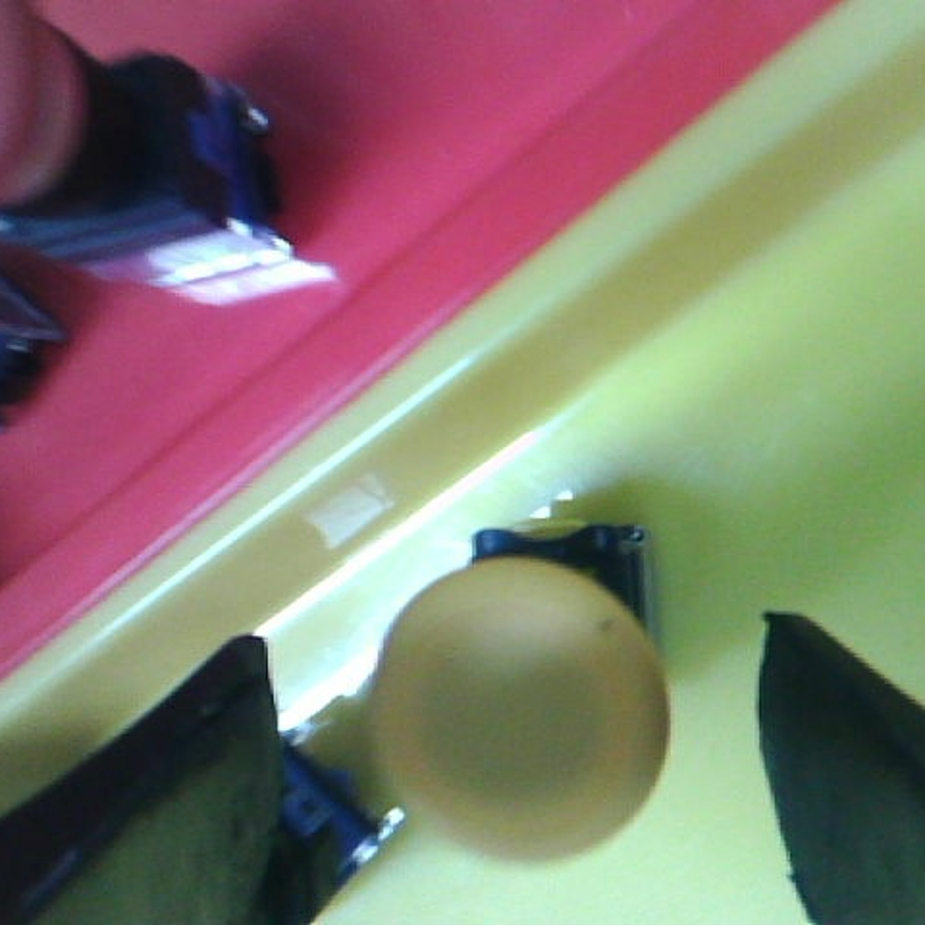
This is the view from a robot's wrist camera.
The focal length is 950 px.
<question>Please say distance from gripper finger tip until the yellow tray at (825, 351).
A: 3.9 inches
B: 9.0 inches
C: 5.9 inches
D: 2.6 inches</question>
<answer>A</answer>
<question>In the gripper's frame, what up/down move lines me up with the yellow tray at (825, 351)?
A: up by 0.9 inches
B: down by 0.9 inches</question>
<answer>A</answer>
